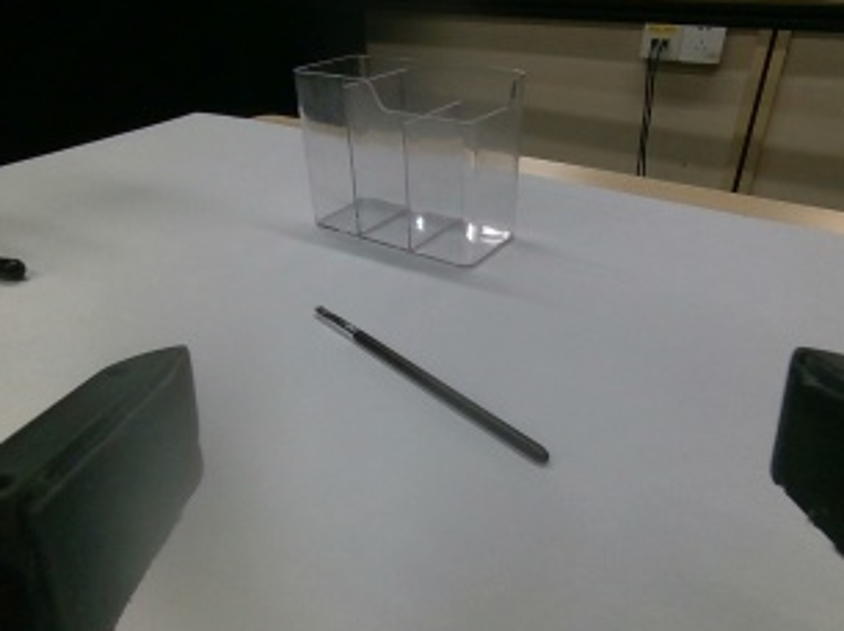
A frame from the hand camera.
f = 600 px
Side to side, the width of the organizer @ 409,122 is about 0.131 metres.
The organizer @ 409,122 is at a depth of 0.320 metres.
